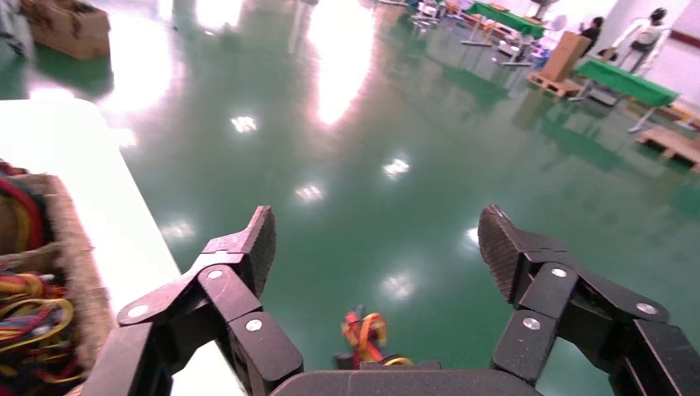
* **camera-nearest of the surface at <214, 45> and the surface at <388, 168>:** surface at <388, 168>
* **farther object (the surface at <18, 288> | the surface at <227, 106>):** surface at <227, 106>
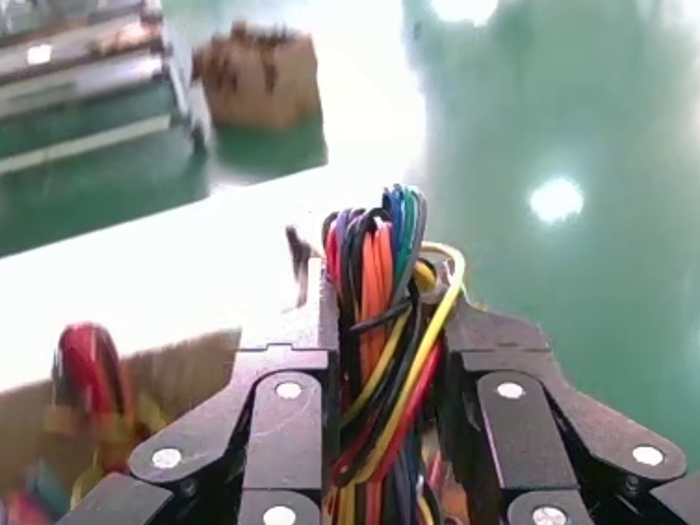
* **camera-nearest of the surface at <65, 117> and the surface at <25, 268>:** surface at <25, 268>
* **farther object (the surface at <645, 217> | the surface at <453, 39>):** surface at <453, 39>
